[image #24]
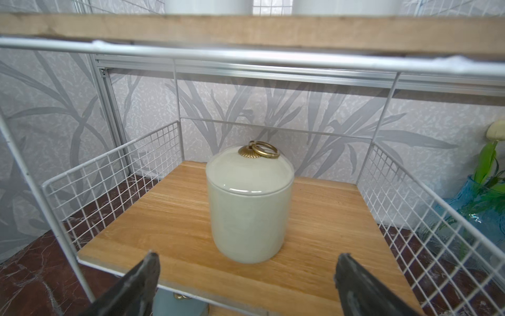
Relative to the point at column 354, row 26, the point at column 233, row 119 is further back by 51.2 cm.
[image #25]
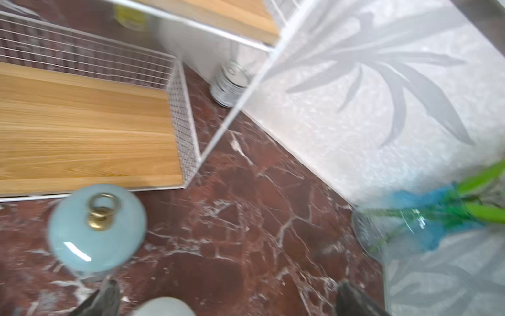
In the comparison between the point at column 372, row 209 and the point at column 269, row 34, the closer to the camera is the point at column 269, row 34.
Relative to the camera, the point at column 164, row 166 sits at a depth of 33.7 cm.
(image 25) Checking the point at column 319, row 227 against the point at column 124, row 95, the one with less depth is the point at column 124, row 95.
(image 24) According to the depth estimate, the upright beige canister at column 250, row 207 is 12.9 cm from the camera.
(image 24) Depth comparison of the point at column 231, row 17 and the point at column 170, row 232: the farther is the point at column 170, row 232.
